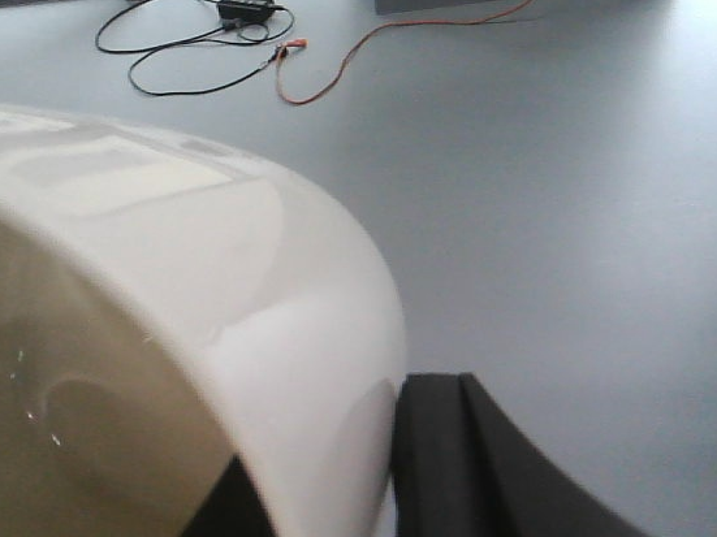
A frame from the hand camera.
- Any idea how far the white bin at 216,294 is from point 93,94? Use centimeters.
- 206.4 centimeters
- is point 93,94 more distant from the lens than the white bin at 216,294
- Yep
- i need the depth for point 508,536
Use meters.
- 0.081 meters
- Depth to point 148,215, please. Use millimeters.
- 111 millimeters
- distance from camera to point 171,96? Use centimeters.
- 187.6 centimeters
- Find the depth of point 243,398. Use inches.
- 3.5 inches
